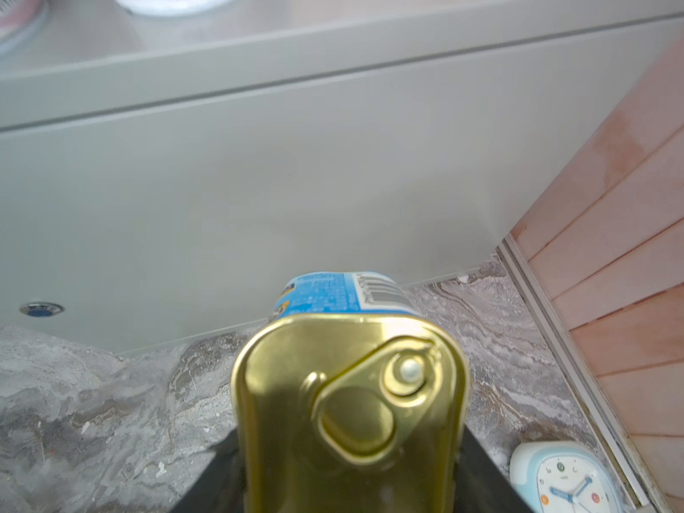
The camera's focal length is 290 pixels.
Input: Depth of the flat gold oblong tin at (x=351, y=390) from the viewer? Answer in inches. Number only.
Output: 2.5
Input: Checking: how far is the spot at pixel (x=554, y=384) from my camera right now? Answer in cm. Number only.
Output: 37.4
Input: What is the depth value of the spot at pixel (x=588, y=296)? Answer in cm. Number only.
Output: 40.6
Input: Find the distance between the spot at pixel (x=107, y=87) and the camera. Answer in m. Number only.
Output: 0.123
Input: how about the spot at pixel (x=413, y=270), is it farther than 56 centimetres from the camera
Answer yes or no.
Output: No
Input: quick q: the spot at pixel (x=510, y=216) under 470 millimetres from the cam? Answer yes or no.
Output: Yes
